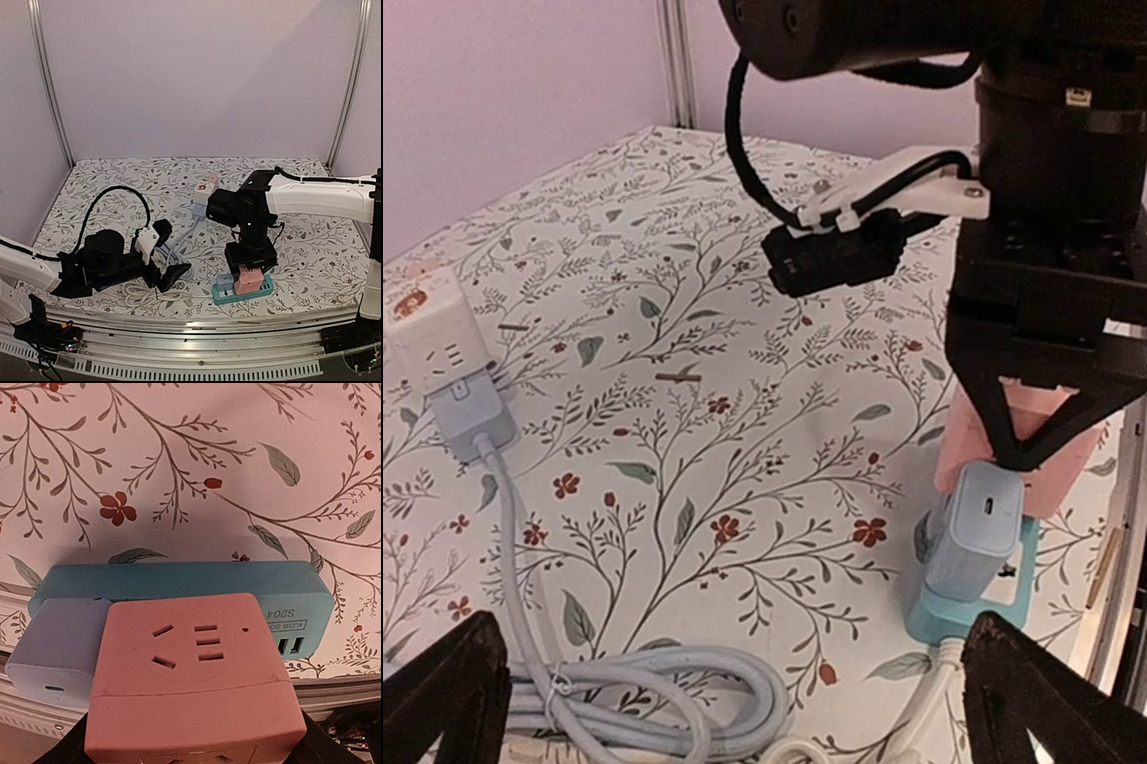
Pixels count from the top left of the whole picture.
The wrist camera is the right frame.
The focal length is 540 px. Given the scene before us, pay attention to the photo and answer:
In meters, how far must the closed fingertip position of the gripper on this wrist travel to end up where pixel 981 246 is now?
0.12

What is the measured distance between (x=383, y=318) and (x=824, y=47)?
1.015 ft

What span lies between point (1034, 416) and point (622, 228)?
0.44m

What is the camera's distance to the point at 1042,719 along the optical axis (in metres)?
0.07

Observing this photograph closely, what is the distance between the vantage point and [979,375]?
16.0 cm

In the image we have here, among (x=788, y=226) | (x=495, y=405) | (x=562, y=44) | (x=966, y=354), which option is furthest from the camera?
(x=562, y=44)

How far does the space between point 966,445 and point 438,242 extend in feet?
1.93

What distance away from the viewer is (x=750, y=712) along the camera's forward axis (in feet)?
0.66

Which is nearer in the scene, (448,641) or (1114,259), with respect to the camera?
(448,641)

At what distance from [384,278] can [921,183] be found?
0.57 metres

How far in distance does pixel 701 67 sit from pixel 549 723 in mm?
858

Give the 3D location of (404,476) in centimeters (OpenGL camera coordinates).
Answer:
(-23.2, -6.3, -29.3)

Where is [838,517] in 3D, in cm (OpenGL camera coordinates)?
(3.9, -7.0, -27.4)

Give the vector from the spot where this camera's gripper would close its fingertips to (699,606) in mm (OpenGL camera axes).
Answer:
(-25, -55, -146)

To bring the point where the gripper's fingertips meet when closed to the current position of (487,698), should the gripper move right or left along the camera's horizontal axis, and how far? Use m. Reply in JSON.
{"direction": "left", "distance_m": 0.046}

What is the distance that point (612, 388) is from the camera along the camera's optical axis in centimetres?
34.9

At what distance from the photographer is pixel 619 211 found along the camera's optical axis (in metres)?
0.55

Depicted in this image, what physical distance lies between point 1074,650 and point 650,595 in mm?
212

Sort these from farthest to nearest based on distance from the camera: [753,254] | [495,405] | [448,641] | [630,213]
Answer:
[630,213] > [753,254] > [495,405] > [448,641]

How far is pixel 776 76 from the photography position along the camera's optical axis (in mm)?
100

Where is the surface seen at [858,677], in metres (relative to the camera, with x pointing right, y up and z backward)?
(0.042, -0.129, -0.212)

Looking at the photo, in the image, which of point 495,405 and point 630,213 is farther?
point 630,213

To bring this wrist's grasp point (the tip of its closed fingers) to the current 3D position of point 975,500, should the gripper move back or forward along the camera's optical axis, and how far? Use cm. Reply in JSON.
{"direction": "forward", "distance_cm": 10.0}

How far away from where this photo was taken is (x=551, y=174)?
0.65 meters

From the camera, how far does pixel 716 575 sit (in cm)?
25.2

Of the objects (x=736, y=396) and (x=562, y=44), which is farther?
(x=562, y=44)

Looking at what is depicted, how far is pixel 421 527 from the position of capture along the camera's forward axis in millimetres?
266
